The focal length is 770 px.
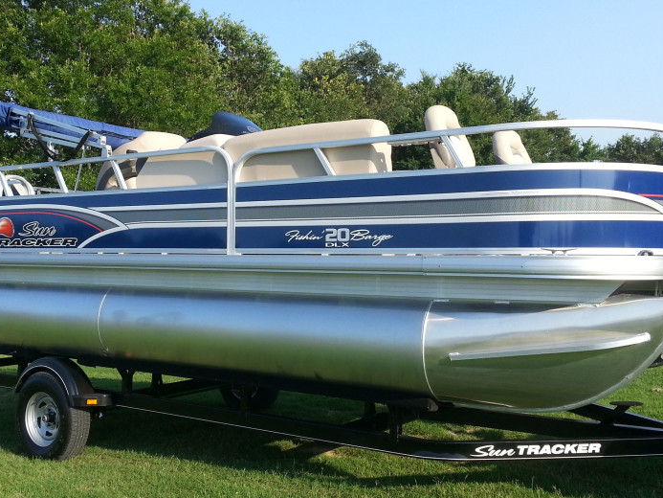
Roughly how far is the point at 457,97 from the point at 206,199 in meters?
23.2

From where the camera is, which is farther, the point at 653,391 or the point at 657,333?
the point at 653,391

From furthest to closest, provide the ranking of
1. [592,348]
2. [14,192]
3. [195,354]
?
[14,192] > [195,354] > [592,348]

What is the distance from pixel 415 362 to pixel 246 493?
64.9 inches

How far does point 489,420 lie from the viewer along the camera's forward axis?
5.30 m

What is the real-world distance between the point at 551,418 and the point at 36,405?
13.6ft

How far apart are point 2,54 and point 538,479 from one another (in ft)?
66.7

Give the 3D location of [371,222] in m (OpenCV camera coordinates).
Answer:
(0.25, -0.17, 4.87)

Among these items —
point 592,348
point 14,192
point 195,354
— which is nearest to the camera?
point 592,348

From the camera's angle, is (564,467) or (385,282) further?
(564,467)

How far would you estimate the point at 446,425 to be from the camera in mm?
7171

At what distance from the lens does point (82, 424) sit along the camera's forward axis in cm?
614

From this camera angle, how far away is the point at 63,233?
21.4 ft

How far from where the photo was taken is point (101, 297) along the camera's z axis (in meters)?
5.91

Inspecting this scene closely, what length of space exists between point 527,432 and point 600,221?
1.74 metres

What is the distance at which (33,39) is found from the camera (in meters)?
22.0

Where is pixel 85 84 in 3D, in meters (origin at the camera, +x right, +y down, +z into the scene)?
(-6.59, -4.40, 20.45)

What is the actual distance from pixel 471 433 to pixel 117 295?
335 centimetres

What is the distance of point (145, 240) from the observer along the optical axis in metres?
5.92

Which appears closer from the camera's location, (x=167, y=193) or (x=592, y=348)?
(x=592, y=348)

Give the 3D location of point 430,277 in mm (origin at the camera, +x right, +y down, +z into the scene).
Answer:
(581, 166, 4546)

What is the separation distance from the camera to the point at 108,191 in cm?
621

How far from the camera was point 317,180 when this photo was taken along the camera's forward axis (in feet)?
16.8
